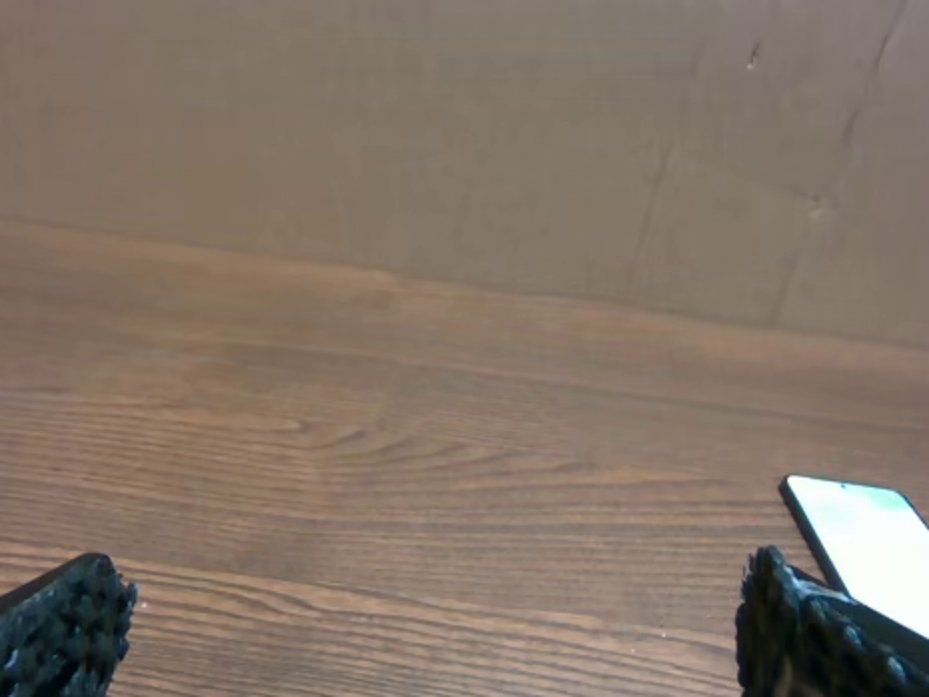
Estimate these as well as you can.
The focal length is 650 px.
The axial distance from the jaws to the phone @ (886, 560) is 19.0cm.
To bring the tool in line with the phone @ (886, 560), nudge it right.
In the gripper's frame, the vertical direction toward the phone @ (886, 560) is down.
